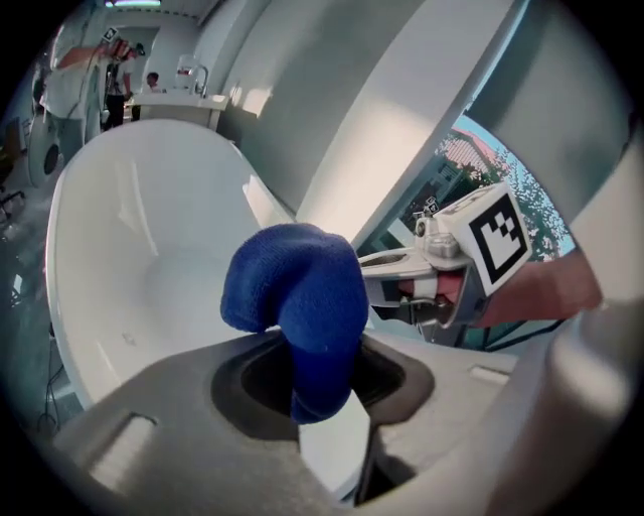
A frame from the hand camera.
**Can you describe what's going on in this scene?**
A gripper camera looks out over a white tub in a bright room, with a bunched blue cloth held in front of it. On the right, an arm is next to another device carrying a black-and-white square marker, with a window behind it. People and a white counter with a faucet can be seen in the background.

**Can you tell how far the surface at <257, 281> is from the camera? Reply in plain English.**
Its depth is about 73 millimetres.

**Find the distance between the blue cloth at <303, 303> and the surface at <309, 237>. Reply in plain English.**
I get 34 millimetres.

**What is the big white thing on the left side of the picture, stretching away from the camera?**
A white bathtub

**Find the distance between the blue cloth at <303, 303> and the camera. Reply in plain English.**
Around 75 millimetres.

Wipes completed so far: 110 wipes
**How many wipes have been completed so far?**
110 wipes

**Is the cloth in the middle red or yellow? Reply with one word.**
Blue

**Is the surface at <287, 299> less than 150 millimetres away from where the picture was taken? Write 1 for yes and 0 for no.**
1

